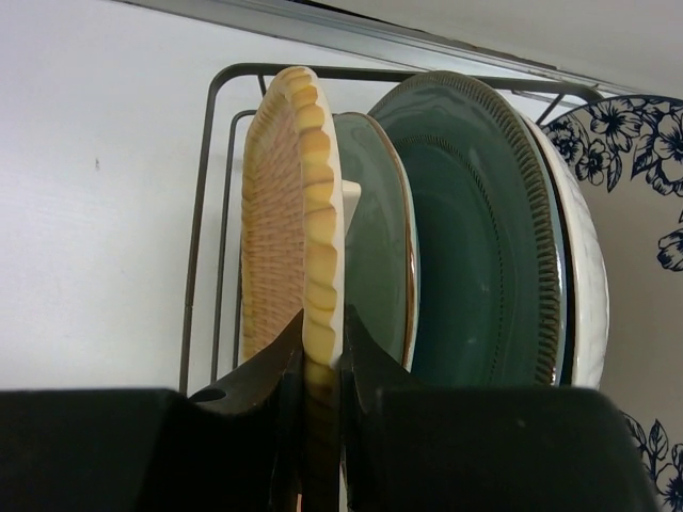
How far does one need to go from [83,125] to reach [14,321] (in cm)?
16.4

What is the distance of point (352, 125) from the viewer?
0.633 ft

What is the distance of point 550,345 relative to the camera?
124 millimetres

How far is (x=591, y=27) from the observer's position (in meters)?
0.360

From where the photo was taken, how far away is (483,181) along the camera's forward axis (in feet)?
0.513

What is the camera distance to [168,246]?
13.02 inches

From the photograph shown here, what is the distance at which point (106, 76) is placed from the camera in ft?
1.172

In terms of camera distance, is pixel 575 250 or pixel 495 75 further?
pixel 495 75

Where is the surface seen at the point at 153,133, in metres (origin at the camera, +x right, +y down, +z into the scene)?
(-0.159, -0.105, 0.350)

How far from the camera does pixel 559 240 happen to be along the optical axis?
12.8cm

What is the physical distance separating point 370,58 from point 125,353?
0.327 metres

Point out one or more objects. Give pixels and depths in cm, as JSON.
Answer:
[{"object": "orange plate", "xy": [289, 213], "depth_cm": 19.1}, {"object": "pale green plate", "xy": [374, 257], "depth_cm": 16.3}]

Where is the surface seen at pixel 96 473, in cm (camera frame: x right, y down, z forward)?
(-1.8, 1.5, 3.0)

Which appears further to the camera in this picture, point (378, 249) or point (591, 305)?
point (378, 249)

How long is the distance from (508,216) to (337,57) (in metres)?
0.301

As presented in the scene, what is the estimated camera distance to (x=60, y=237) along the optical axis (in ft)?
1.065

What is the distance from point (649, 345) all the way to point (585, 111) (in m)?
0.125

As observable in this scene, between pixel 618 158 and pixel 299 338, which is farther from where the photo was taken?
pixel 618 158
